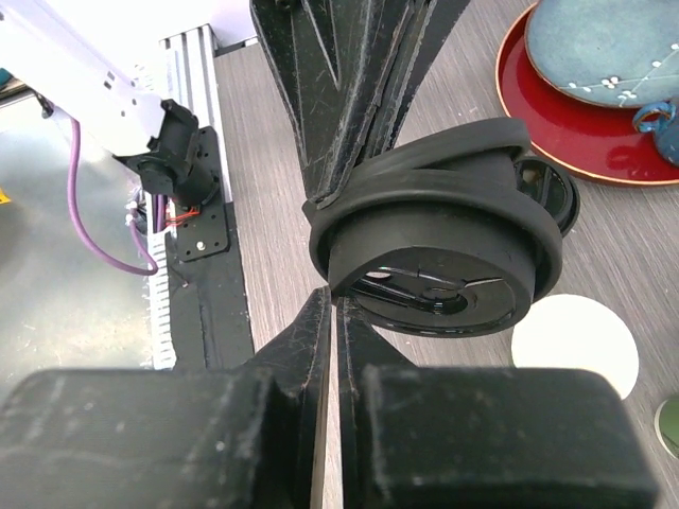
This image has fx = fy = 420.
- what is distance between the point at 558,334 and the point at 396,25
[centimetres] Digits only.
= 28.2
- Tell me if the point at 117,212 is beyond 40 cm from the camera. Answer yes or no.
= Yes
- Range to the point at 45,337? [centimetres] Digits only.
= 54.9
